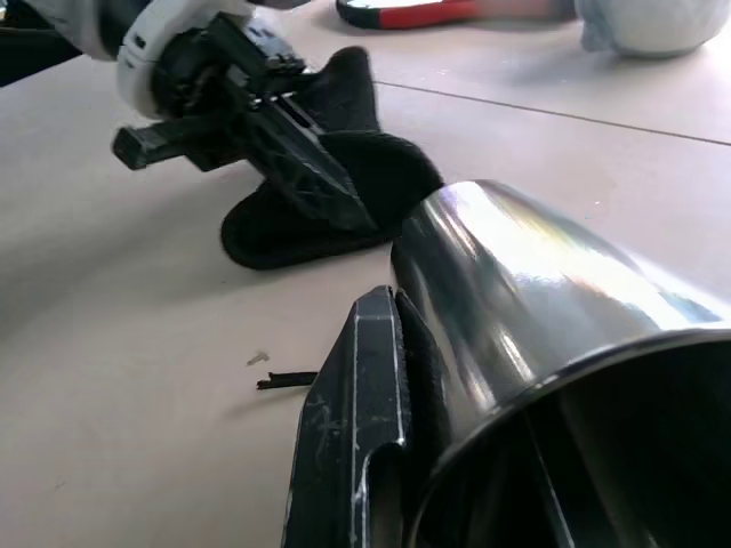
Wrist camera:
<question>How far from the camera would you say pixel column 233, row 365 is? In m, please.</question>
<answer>0.162 m</answer>
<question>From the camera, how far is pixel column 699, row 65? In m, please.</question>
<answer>0.273 m</answer>
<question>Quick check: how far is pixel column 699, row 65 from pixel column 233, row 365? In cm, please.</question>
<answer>32.1 cm</answer>
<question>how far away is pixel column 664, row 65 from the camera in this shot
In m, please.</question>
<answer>0.282 m</answer>
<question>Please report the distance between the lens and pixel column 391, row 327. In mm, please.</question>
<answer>72 mm</answer>
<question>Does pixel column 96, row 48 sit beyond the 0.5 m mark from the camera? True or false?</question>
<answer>False</answer>
